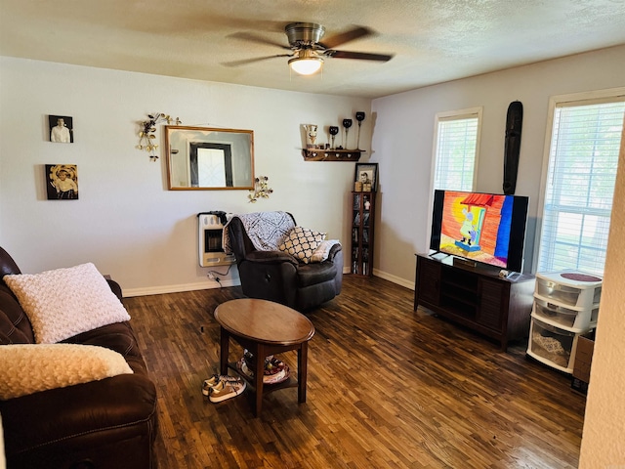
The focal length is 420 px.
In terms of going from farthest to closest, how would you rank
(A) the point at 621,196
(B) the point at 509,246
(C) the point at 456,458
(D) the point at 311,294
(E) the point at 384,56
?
(D) the point at 311,294 → (B) the point at 509,246 → (E) the point at 384,56 → (C) the point at 456,458 → (A) the point at 621,196

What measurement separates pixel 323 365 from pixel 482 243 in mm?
1780

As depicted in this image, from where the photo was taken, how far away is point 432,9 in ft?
7.88

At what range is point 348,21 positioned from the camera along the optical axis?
2639 mm

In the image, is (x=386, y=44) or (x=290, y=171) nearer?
(x=386, y=44)

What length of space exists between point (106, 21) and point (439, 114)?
3291 mm

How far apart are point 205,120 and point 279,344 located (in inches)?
124

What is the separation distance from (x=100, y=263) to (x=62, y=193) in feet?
2.57

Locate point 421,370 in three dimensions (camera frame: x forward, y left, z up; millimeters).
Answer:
(3035, -790, -989)

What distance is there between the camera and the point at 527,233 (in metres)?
3.68

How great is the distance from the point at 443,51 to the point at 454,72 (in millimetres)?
817

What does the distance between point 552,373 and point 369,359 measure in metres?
1.31

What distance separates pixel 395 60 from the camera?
11.6 feet

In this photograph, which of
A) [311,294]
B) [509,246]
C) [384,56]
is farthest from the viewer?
[311,294]

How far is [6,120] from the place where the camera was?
12.5ft

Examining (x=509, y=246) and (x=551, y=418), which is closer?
(x=551, y=418)

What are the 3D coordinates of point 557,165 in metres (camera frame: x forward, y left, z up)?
(3.45, -2.02, 0.57)

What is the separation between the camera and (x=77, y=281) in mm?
2518

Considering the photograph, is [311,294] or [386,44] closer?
[386,44]

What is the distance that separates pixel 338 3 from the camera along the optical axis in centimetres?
234

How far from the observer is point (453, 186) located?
14.7ft

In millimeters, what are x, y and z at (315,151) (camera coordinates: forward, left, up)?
(5250, -43, 1036)

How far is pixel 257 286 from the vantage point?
422cm
